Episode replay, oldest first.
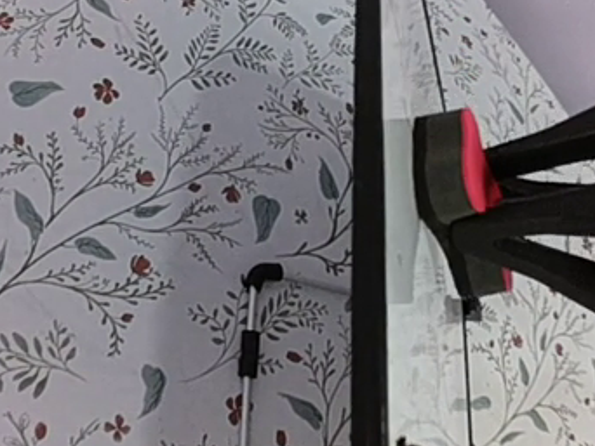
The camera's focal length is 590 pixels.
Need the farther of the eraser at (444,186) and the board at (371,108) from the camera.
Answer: eraser
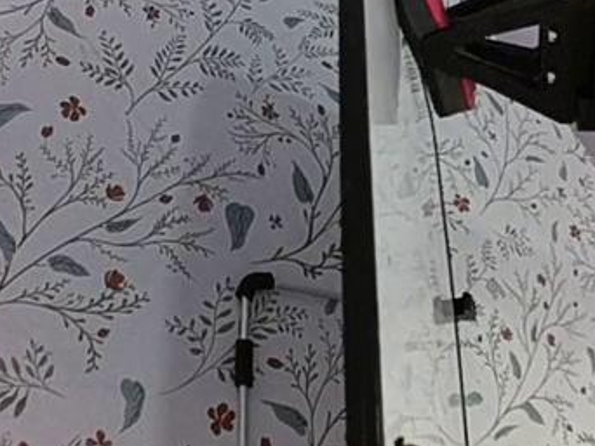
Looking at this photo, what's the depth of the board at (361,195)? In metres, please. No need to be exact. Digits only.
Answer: 0.11
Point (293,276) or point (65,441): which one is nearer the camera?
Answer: point (65,441)
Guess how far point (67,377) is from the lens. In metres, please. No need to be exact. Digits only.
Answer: 0.28
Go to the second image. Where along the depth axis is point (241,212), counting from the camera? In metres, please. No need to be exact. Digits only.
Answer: 0.37
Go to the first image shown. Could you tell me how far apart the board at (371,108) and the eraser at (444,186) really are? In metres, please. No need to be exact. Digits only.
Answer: 0.07
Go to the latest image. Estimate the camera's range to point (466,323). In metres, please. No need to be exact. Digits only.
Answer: 0.43
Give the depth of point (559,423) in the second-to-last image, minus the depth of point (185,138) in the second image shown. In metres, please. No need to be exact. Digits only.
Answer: 0.06
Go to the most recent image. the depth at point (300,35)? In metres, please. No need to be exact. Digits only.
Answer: 0.47
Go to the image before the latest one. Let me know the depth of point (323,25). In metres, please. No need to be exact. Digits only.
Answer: 0.47
